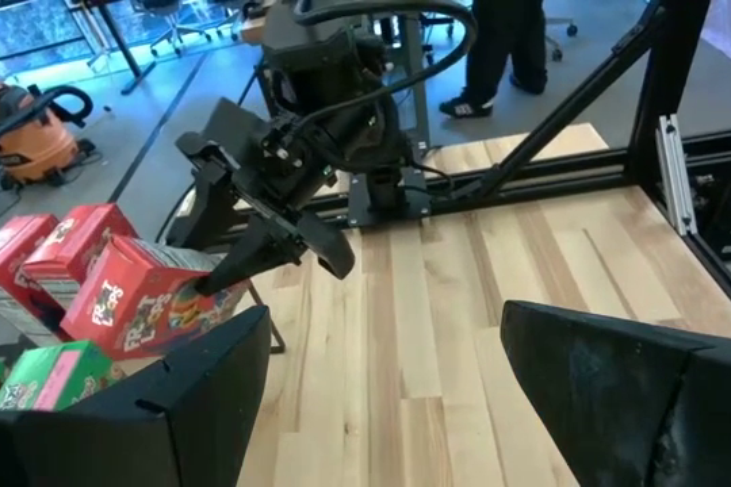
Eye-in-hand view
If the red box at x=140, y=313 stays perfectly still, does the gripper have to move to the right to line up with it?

Nope.

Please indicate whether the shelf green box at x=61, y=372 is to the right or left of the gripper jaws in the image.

left

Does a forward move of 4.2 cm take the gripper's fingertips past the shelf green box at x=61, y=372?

Nope.

